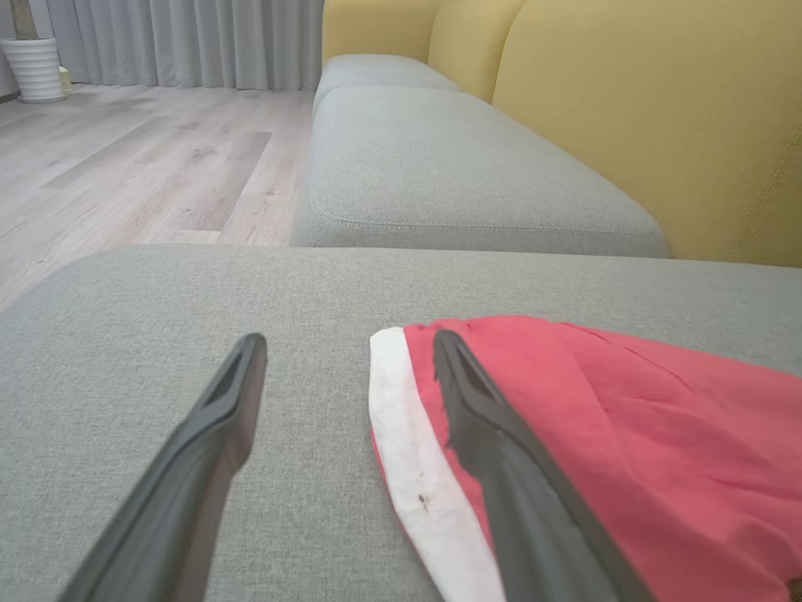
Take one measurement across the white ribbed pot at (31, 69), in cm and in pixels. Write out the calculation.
Actual size ≈ 28.0 cm
Edge pixels: (13, 73), (58, 65)
Size in pixels = √((58 − 13)² + (73 − 65)²) = 46 px
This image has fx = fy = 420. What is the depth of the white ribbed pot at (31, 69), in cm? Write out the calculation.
Distance = focal length × actual size / size in pixels = 420 × 28.0 / 46 = 255.7 cm
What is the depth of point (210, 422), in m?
0.07
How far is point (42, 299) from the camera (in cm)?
35.6
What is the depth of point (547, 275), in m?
0.40
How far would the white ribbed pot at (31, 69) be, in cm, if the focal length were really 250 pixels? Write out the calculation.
Distance = focal length × actual size / size in pixels = 250 × 28.0 / 46 = 152.2 cm
